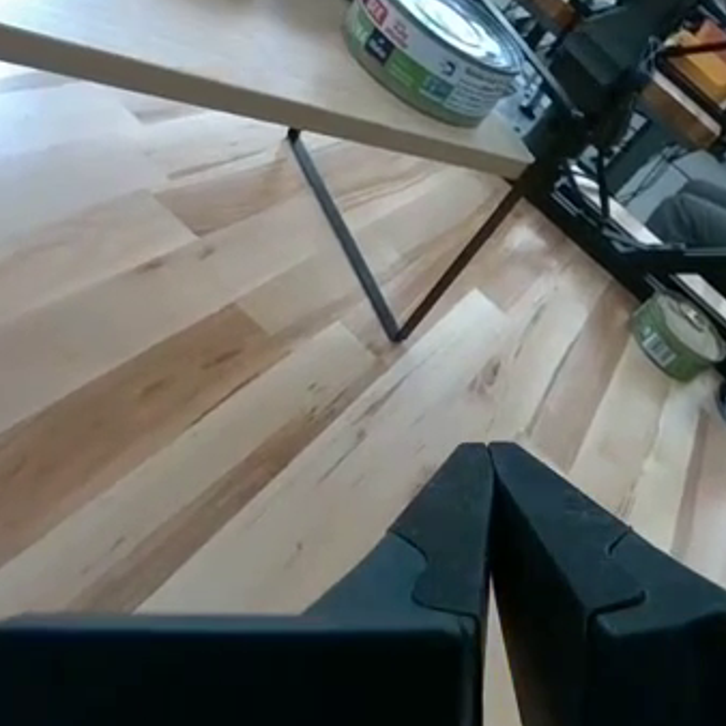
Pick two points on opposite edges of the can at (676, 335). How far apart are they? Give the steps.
True size ≈ 8.0 cm
Edge pixels: (651, 297), (700, 371)
Size in the image = √((700 - 651)² + (371 - 297)²) = 89 px
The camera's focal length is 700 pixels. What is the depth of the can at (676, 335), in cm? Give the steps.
Distance = focal length × true size / size in the image = 700 × 8.0 / 89 = 62.9 cm
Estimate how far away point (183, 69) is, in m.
0.235
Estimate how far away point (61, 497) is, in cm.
27.1
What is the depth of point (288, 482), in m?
0.335
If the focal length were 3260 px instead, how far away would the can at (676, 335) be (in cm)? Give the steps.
Distance = focal length × true size / size in the image = 3260 × 8.0 / 89 = 293.0 cm
